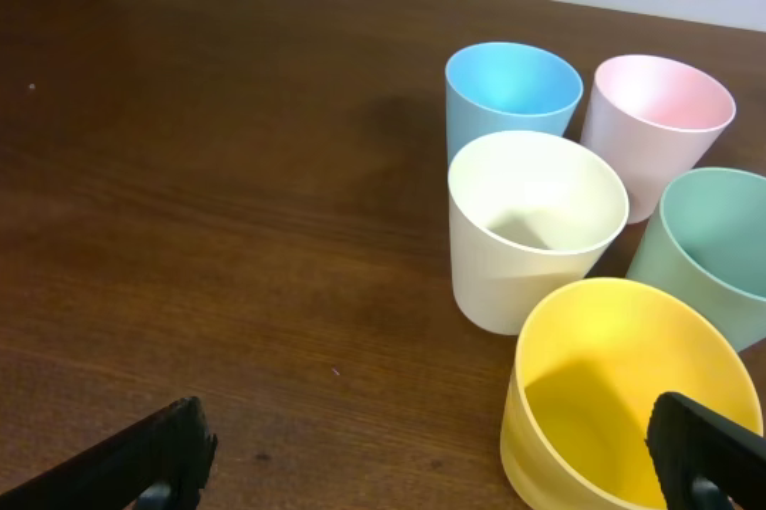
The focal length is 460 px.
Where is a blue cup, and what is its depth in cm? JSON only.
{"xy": [513, 85], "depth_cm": 28.7}
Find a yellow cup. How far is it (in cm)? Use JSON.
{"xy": [618, 345], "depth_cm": 18.6}
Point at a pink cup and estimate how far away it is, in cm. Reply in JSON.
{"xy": [662, 108], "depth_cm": 28.8}
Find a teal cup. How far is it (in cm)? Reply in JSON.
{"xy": [743, 250], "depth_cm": 23.2}
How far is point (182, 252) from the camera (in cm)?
27.0
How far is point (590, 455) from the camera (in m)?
0.205
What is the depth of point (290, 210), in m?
0.296
